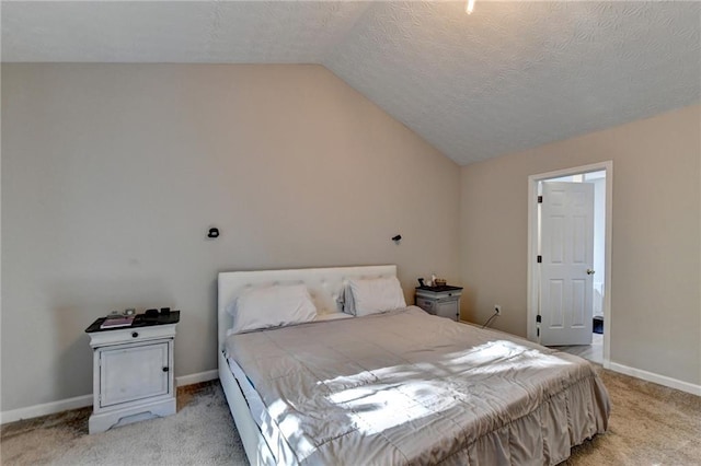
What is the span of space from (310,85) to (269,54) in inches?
21.8

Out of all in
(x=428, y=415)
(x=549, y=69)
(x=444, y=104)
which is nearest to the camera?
(x=428, y=415)

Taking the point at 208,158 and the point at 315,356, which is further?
the point at 208,158

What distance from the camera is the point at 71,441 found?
2.03m

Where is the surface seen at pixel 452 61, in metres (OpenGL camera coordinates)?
(0.91, 1.53, -2.86)

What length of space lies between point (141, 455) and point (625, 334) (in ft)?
13.0

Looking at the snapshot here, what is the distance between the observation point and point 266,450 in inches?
56.2

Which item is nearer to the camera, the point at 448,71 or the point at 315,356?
the point at 315,356

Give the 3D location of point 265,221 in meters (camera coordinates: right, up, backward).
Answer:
(-0.85, 0.11, -3.19)

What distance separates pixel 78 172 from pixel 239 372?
199 centimetres

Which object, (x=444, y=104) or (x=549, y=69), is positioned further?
(x=444, y=104)

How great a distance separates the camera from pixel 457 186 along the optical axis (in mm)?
4637

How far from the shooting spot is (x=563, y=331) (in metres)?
3.80

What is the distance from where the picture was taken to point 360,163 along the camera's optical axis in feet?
12.3

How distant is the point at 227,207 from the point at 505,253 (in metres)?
3.34

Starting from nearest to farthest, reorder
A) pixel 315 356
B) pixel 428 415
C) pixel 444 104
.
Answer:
1. pixel 428 415
2. pixel 315 356
3. pixel 444 104

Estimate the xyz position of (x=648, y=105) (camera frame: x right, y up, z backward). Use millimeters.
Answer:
(2536, 1084, -2725)

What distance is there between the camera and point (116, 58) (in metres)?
2.53

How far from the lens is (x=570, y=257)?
382 cm

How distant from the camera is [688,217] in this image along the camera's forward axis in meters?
2.63

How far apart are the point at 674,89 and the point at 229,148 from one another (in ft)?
12.2

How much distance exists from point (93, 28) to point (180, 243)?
162 cm

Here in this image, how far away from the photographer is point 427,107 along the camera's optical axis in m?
3.60
